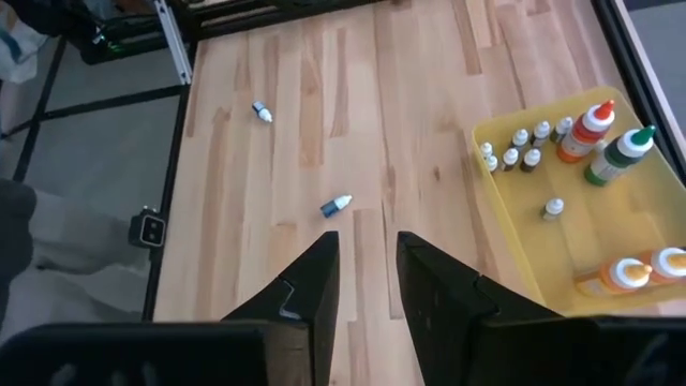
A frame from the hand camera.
Along the camera's viewing axis, the spot at (524, 213) is 467 millimetres out.
Taking depth into account, the spot at (608, 114) and the spot at (452, 44) are 284 millimetres apart.
The spot at (183, 209) has a depth from the camera of 593 millimetres.
